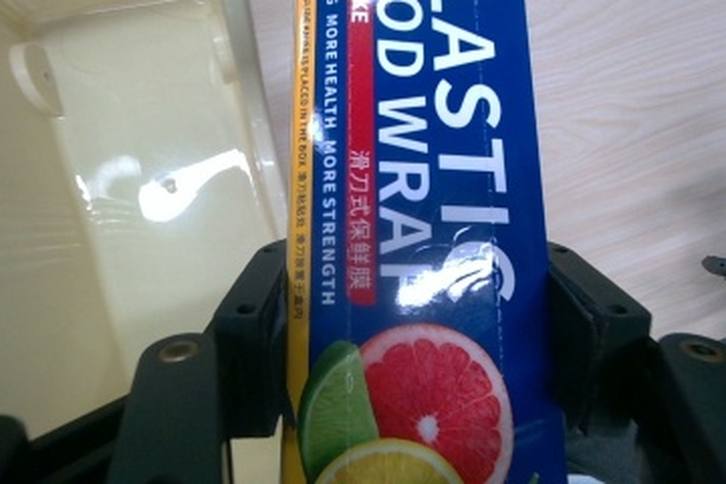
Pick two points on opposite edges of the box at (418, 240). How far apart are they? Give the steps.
Physical size ≈ 5.3 cm
Endpoints: (289, 240), (545, 240)
Size in pixels = 545 - 289 = 256 px
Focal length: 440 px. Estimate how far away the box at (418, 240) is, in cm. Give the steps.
Depth = focal length × physical size / size in pixels = 440 × 5.3 / 256 = 9.1 cm
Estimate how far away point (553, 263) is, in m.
0.09
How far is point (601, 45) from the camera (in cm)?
41.7
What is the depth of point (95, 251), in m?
0.33
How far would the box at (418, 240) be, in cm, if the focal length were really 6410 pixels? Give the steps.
Depth = focal length × physical size / size in pixels = 6410 × 5.3 / 256 = 132.7 cm
